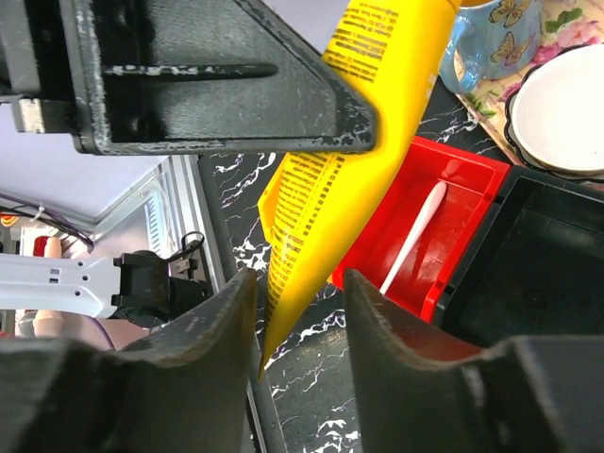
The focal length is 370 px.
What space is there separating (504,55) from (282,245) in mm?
391

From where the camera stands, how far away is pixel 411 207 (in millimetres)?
438

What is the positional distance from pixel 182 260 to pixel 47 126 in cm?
51.7

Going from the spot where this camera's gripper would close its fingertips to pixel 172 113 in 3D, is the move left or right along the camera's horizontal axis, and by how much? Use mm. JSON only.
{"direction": "left", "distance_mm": 40}

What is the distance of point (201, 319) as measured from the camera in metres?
0.092

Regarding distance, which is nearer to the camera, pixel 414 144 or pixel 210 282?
pixel 414 144

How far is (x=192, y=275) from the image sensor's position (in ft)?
1.898

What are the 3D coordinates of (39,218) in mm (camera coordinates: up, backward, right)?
(23, -691, -504)

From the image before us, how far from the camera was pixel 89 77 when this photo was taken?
10.3cm

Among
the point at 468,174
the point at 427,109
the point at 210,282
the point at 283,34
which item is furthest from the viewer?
the point at 210,282

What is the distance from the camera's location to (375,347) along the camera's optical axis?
0.237ft

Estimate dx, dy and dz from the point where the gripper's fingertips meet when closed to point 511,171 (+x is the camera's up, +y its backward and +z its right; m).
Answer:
(0.071, -0.170, 0.181)

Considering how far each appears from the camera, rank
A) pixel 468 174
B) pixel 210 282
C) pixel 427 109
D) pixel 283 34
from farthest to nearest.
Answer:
pixel 210 282
pixel 427 109
pixel 468 174
pixel 283 34

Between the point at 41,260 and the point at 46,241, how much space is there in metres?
0.541

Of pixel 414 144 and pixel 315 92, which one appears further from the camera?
pixel 414 144

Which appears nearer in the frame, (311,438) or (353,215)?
(353,215)

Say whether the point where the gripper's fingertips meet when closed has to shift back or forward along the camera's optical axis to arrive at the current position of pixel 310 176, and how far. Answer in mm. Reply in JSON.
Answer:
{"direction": "back", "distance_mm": 33}

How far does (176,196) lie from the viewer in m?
0.665

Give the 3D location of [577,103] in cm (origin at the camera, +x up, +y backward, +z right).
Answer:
(10.8, -31.0, 23.0)

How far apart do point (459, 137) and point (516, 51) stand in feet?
0.333

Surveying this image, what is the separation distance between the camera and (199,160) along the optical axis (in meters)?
0.679

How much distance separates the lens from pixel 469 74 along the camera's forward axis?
0.405 metres

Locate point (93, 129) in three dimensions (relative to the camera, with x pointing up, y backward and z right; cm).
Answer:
(2.9, -10.7, -6.2)

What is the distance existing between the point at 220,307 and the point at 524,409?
3.21 inches

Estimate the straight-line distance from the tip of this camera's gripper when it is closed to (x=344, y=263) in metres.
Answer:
0.272

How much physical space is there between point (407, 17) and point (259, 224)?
0.468 meters

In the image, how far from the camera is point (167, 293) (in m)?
0.471
